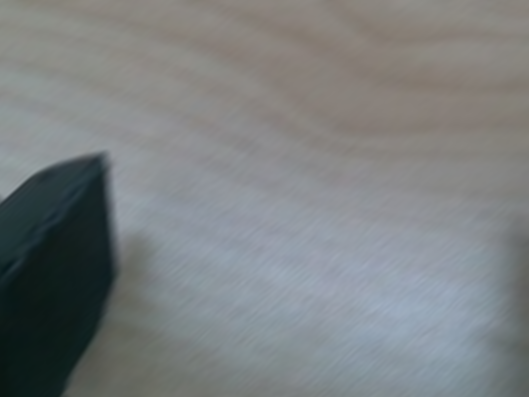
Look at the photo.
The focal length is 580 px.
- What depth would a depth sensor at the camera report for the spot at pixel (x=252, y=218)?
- 10.8 cm.
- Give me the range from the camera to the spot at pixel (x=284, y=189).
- 11.0 cm.
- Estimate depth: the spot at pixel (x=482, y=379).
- 9.5 cm.
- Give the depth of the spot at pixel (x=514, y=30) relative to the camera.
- 12.4 cm.
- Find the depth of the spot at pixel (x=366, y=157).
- 11.2 cm.
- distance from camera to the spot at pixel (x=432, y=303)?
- 10.0 cm.
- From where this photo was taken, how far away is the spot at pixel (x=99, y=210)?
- 8.5 cm.
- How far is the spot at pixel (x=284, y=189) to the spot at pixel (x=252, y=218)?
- 0.8 cm.
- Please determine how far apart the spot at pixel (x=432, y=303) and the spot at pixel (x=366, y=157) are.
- 3.0 cm.
